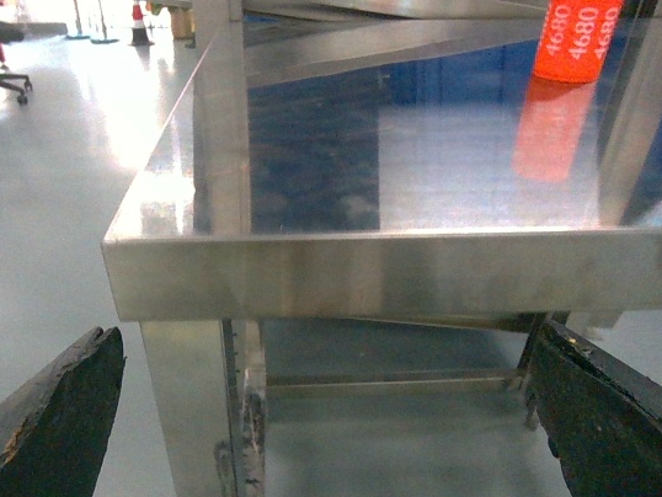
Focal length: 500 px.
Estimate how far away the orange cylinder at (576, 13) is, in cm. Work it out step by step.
Real size ≈ 4.6 cm
Edge pixels: (549, 6), (614, 25)
Size in pixels = √((614 − 549)² + (25 − 6)²) = 68 px
Depth = focal length × real size ÷ size in pixels = 500 × 4.6 ÷ 68 = 33.8 cm
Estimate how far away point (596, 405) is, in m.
0.080
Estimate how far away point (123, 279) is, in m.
0.193
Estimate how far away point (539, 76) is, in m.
0.388
